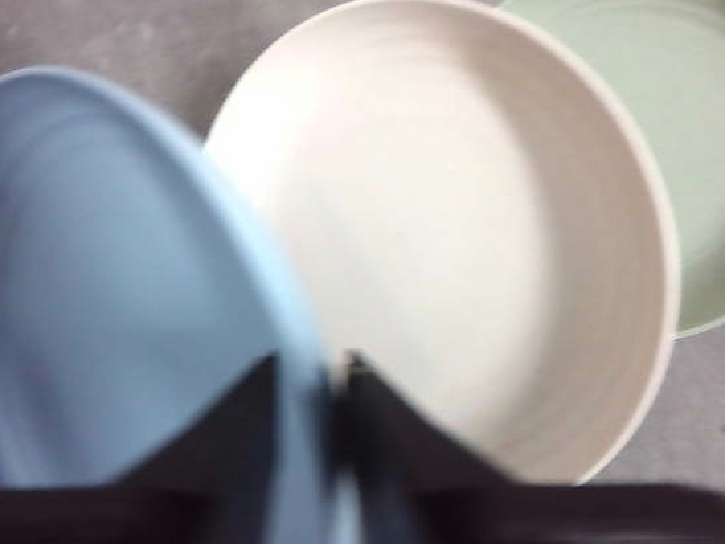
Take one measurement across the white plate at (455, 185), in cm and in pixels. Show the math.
Physical span ≈ 18.5 cm
Edge pixels: (249, 70), (669, 346)
Span in pixels = sqrt((669 - 249)^2 + (346 - 70)^2) = 503 px
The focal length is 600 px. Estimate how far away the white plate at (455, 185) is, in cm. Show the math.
Distance = focal length * physical span / span in pixels = 600 * 18.5 / 503 = 22.1 cm
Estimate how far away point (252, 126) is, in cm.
26.8
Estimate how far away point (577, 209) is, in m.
0.202
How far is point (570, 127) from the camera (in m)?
0.194
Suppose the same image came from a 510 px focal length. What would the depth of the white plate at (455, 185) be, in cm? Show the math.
Distance = focal length * physical span / span in pixels = 510 * 18.5 / 503 = 18.8 cm
